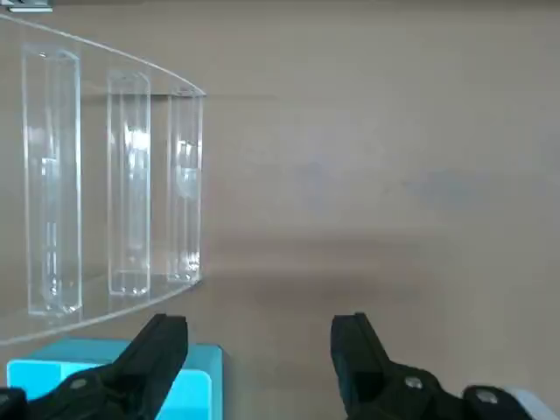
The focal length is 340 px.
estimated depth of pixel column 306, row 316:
57.7 cm
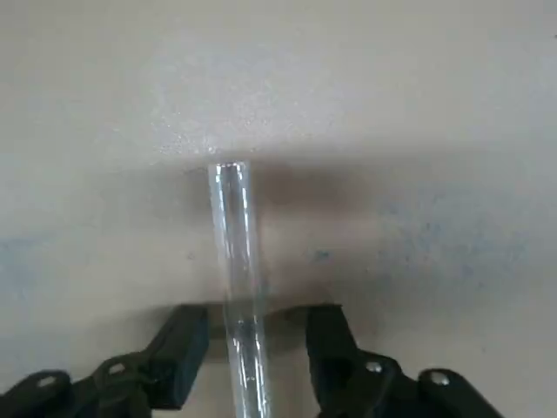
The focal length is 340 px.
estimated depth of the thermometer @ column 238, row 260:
15.7 cm
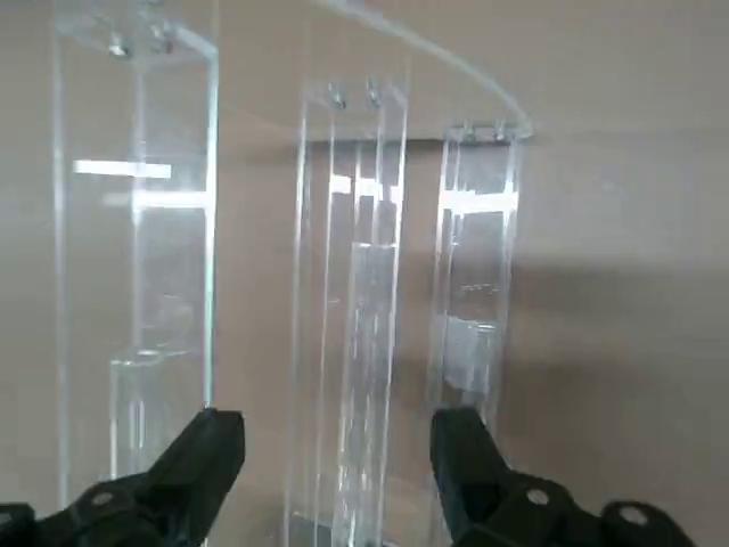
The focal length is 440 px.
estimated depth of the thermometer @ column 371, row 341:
32.8 cm
